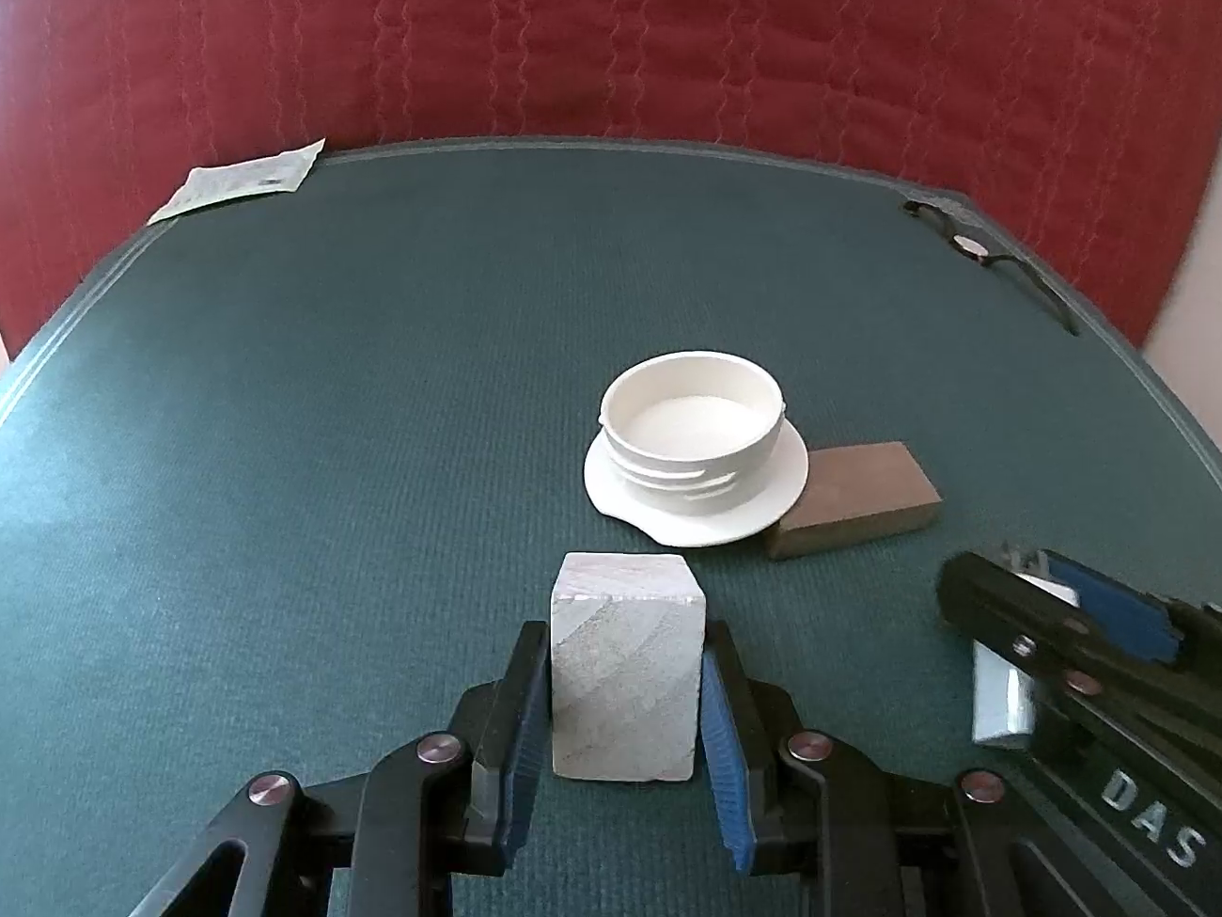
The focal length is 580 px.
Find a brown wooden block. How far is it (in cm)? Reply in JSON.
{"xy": [864, 493], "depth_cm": 16.1}
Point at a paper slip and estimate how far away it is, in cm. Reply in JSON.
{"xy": [285, 170], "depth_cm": 34.9}
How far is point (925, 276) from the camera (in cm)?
31.3
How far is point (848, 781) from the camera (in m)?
0.068
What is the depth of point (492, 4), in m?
0.339
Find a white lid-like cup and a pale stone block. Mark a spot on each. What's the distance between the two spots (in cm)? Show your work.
White lid-like cup: at (692, 425), depth: about 15.8 cm
Pale stone block: at (624, 616), depth: about 10.7 cm
Difference across the image: about 4.5 cm
Depth difference = 15.8 - 10.7 = 5.1 cm
Total distance = sqrt(difference across the image^2 + depth difference^2) = sqrt(4.5^2 + 5.1^2) = 6.8 cm
